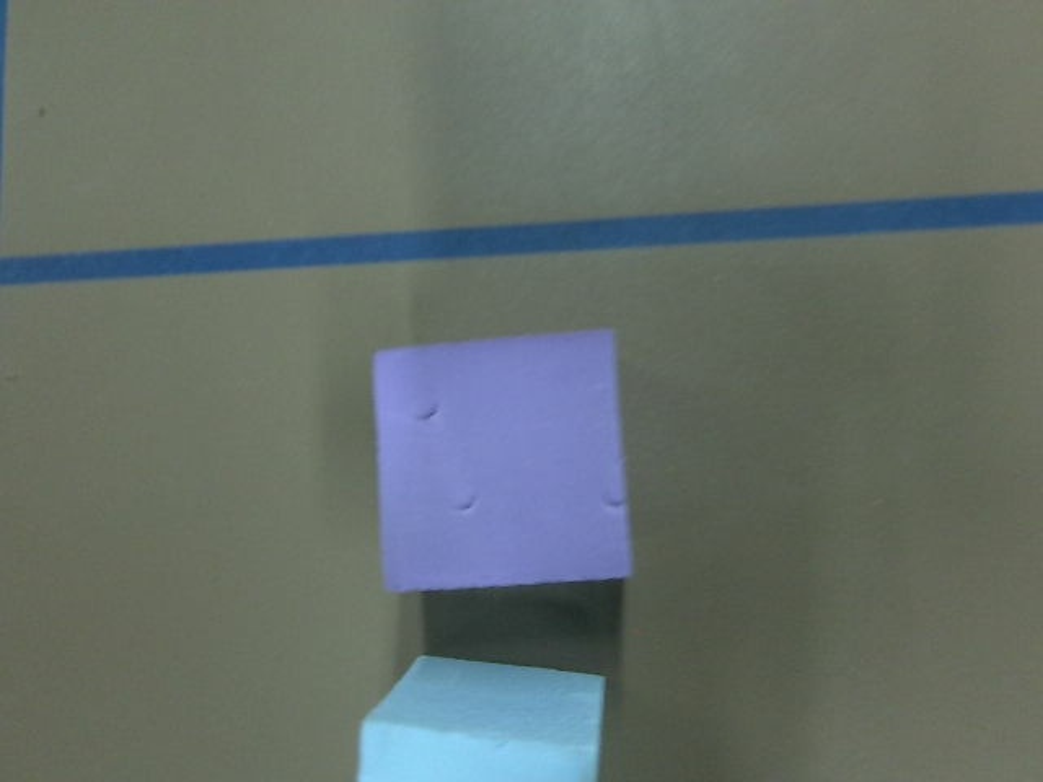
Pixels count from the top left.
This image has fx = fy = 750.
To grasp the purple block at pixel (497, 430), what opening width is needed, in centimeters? 6.0 cm
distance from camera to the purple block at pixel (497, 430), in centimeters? 18.5 cm
